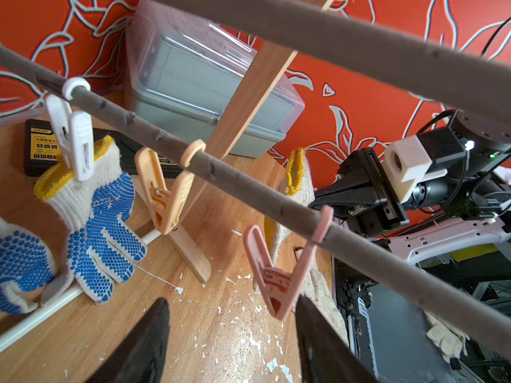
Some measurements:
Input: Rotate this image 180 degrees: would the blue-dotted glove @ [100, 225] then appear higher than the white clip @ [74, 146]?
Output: yes
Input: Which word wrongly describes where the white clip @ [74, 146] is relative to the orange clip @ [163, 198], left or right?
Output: right
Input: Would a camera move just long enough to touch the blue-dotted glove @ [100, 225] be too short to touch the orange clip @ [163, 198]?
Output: no
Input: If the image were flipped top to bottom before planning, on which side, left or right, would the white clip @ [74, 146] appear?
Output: left
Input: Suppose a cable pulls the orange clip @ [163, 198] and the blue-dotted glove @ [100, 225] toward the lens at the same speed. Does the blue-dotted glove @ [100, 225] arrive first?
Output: no
